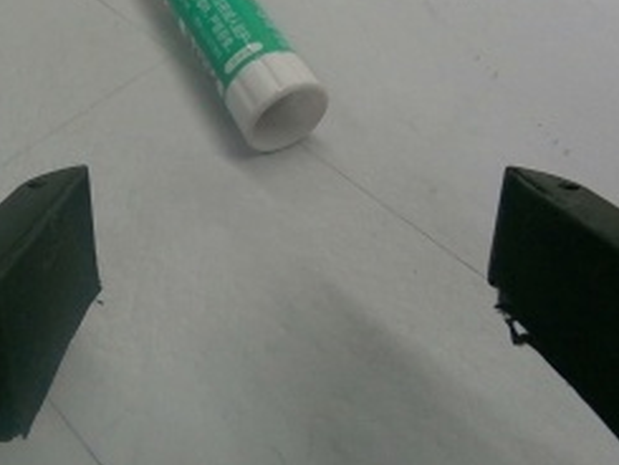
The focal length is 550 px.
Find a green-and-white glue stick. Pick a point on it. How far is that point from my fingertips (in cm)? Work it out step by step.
Where the fingertips would meet: pixel (287, 200), depth ≈ 11.2 cm
Green-and-white glue stick: pixel (228, 18), depth ≈ 15.7 cm
Ahead = object depth − fingertip depth = 15.7 − 11.2 = 4.5 cm
Right of the fingertips ≈ -1.3 cm
Down from the fingertips ≈ -4.9 cm
Total distance = √(ahead² + right² + down²) = √(4.5² + (-1.3)² + (-4.9)²) = 6.8 cm
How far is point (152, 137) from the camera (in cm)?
16.4
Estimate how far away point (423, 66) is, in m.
0.19
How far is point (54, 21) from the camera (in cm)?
19.1
